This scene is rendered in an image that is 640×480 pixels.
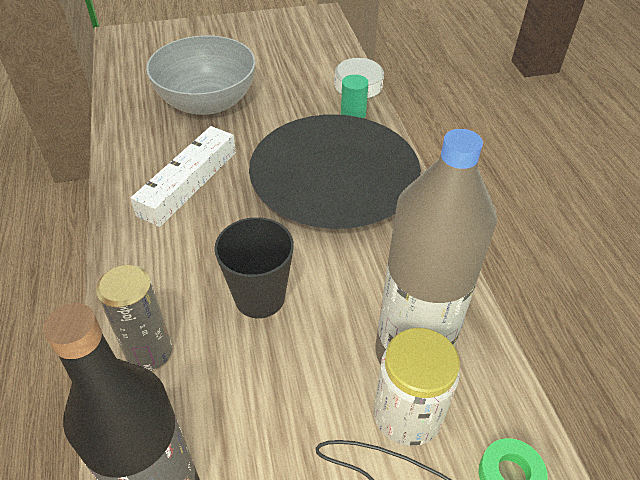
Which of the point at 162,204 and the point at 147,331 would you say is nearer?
the point at 147,331

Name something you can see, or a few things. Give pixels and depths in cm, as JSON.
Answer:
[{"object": "plate", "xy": [333, 171], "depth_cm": 89.7}, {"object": "can", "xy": [361, 69], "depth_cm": 102.8}]

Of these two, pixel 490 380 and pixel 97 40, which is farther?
pixel 97 40

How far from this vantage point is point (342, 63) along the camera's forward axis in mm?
1040

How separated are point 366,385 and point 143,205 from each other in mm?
386

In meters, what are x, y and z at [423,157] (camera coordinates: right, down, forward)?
(0.366, -0.292, 2.095)

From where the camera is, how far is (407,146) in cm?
91.0

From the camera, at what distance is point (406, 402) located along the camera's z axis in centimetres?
54.8

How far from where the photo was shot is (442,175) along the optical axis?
1.567 ft

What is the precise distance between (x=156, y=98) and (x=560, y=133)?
1.666 m

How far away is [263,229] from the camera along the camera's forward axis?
27.83 inches

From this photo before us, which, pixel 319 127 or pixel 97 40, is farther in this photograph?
pixel 97 40

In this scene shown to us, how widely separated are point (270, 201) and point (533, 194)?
1.391 meters

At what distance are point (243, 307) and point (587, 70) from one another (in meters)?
2.288

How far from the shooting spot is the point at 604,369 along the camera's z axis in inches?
60.61

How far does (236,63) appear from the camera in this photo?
1.034m

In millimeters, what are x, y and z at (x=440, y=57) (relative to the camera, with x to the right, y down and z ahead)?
(516, -782, 2535)

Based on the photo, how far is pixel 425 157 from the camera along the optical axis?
209.6cm
